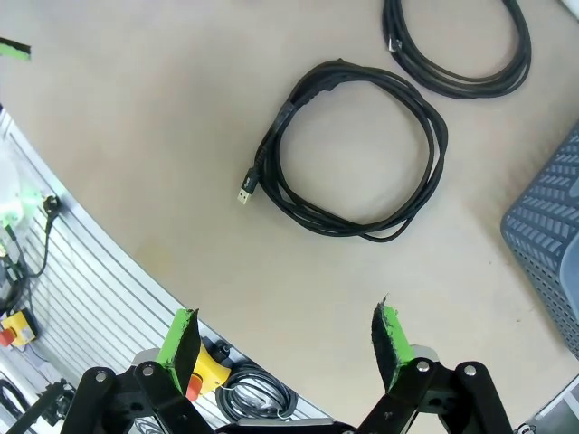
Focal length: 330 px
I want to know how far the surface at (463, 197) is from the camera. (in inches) 11.8
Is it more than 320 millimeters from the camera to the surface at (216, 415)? Yep.
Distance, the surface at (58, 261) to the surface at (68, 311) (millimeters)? 113
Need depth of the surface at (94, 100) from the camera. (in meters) 0.314
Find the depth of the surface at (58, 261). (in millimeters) 538
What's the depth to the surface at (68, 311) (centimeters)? 56.5
